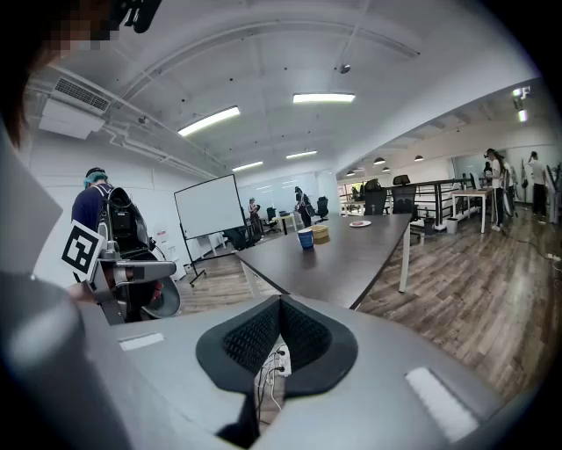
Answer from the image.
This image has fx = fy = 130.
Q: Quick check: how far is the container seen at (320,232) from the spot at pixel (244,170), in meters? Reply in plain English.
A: The distance from the container seen at (320,232) to the spot at pixel (244,170) is 6.203m.
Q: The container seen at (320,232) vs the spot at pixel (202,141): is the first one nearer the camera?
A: yep
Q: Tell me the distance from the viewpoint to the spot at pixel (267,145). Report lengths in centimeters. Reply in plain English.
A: The camera is separated from the spot at pixel (267,145) by 520.6cm.
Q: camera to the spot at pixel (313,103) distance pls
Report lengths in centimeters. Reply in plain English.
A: The estimated depth of the spot at pixel (313,103) from the camera is 307.4cm.
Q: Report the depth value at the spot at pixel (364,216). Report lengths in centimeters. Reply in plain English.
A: In this image, the depth of the spot at pixel (364,216) is roughly 121.5cm.
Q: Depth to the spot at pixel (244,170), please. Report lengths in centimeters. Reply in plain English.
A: The distance from the camera to the spot at pixel (244,170) is 603.4cm.
